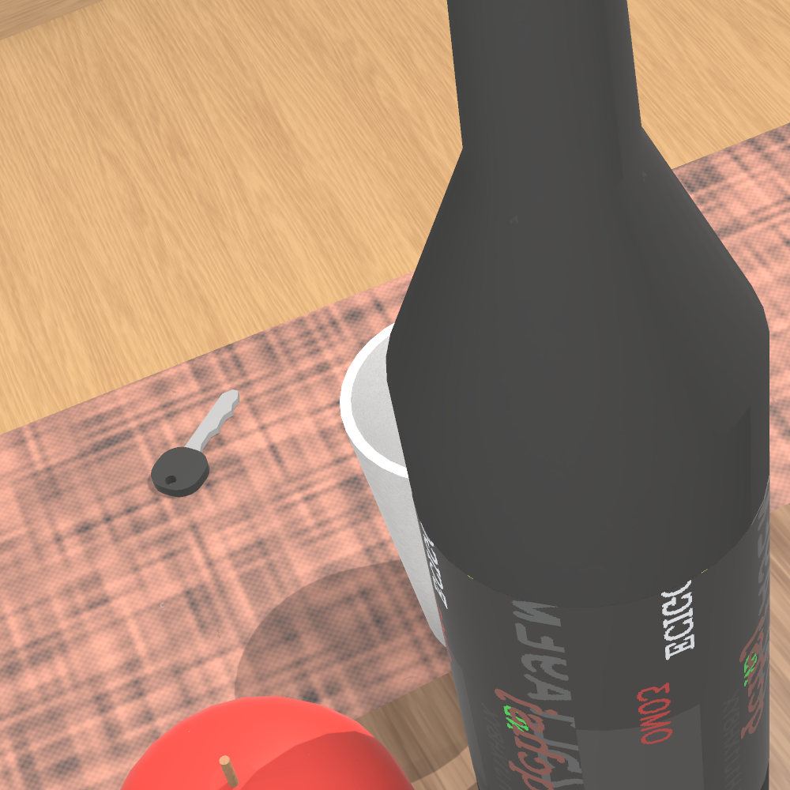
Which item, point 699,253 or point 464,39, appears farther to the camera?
point 699,253

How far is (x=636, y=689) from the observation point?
1.243 feet

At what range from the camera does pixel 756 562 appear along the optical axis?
1.239 feet

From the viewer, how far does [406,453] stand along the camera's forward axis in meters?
0.362

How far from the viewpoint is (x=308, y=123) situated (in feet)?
6.081

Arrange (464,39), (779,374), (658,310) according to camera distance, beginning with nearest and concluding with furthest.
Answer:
1. (464,39)
2. (658,310)
3. (779,374)

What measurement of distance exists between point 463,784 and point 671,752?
11.9cm

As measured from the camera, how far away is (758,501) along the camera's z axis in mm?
366

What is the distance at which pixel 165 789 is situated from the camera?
433 mm

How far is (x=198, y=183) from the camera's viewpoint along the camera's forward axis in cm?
181.4

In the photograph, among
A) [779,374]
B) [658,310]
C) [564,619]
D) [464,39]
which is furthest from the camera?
[779,374]

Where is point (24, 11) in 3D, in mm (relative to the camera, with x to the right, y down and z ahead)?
(-424, -439, 2057)

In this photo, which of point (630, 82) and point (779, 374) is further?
point (779, 374)

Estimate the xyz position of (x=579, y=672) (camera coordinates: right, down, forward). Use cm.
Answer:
(3.8, 5.8, 37.5)

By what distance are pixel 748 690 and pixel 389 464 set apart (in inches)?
4.40

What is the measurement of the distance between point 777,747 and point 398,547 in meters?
0.119

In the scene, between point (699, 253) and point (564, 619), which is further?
point (564, 619)

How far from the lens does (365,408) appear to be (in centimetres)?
49.5

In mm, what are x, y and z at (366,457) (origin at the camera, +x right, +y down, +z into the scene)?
(-7, 16, 468)

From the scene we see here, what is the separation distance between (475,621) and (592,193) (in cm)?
11.0

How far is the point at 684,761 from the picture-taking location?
0.405 metres

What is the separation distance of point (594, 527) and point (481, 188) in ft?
0.227
